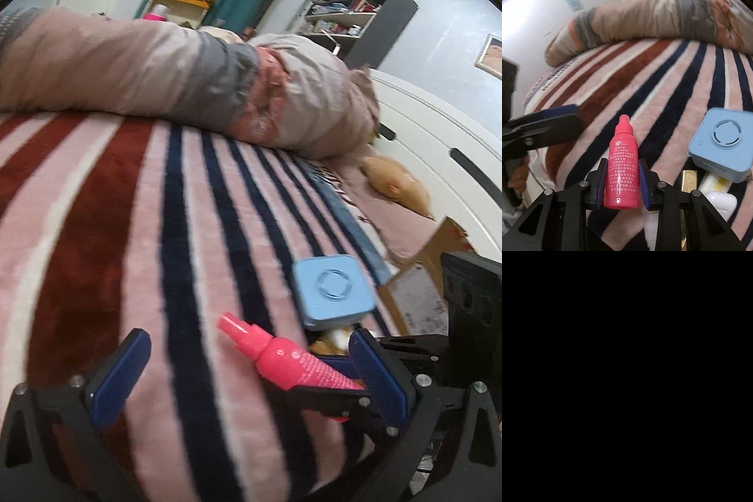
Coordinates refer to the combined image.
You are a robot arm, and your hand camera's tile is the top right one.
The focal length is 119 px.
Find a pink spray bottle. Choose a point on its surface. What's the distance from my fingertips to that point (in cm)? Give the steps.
Where the fingertips would meet: at (622, 164), depth ~ 12.9 cm
Pink spray bottle: at (623, 165), depth ~ 10.8 cm
Ahead = object depth - fingertip depth = 10.8 - 12.9 = -2.1 cm
Right of the fingertips ~ 0.1 cm
Down from the fingertips ~ -0.5 cm
Total distance = sqrt(ahead**2 + right**2 + down**2) = sqrt((-2.1)**2 + 0.1**2 + (-0.5)**2) = 2.2 cm
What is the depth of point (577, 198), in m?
0.063
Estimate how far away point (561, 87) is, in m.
0.396
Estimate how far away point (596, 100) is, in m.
0.258
